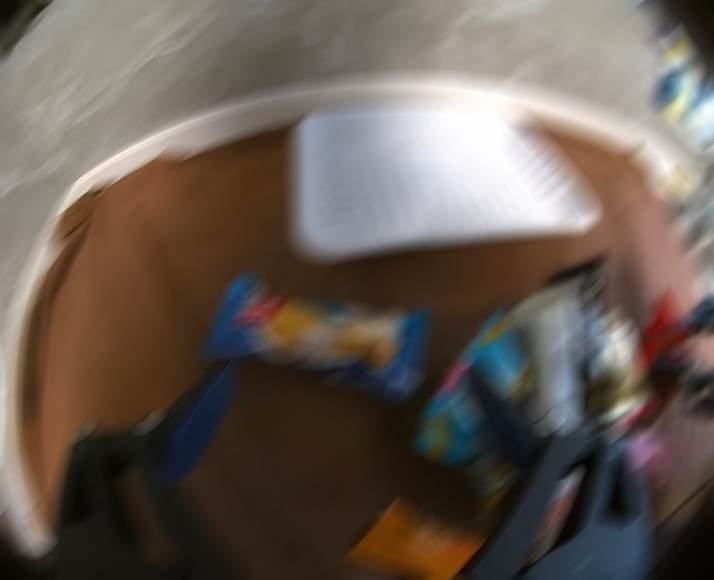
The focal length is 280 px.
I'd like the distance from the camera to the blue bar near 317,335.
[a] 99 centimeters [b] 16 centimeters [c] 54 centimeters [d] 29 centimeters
b
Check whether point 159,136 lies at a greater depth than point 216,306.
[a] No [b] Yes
b
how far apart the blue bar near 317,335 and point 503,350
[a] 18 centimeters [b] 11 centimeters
b
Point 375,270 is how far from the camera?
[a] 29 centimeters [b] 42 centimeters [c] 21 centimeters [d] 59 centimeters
c
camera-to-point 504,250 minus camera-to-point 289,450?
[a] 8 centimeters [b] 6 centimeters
b
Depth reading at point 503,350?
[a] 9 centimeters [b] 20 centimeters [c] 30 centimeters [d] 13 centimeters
d
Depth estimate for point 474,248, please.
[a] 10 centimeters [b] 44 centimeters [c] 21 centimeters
c
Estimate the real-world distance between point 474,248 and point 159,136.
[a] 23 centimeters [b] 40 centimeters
b
